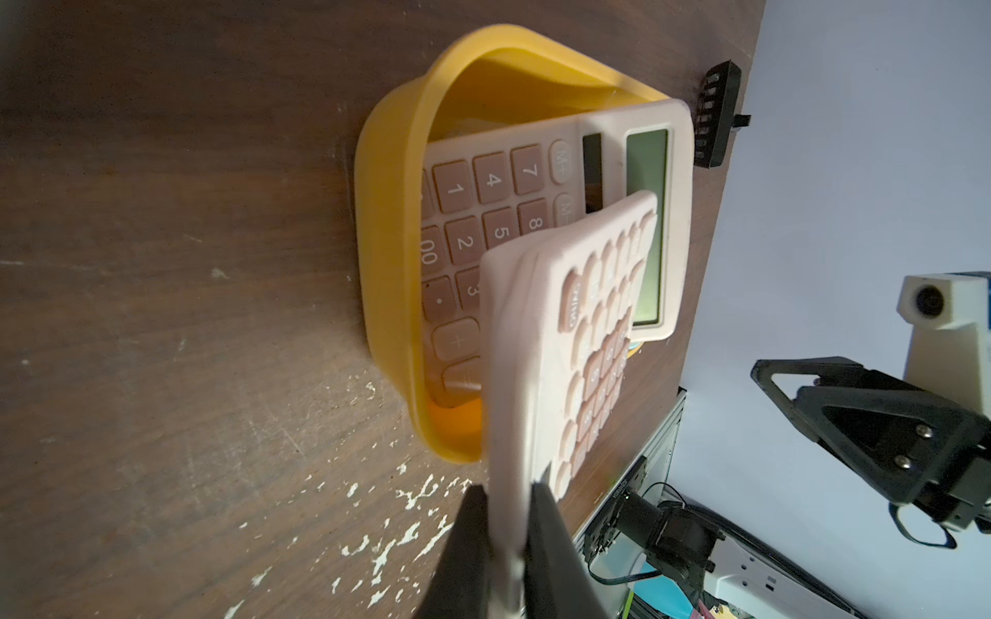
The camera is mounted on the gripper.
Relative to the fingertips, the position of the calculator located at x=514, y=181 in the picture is higher.
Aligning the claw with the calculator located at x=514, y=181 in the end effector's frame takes 7 mm right and 66 mm up.
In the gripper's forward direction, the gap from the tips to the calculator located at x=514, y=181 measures 87 mm.
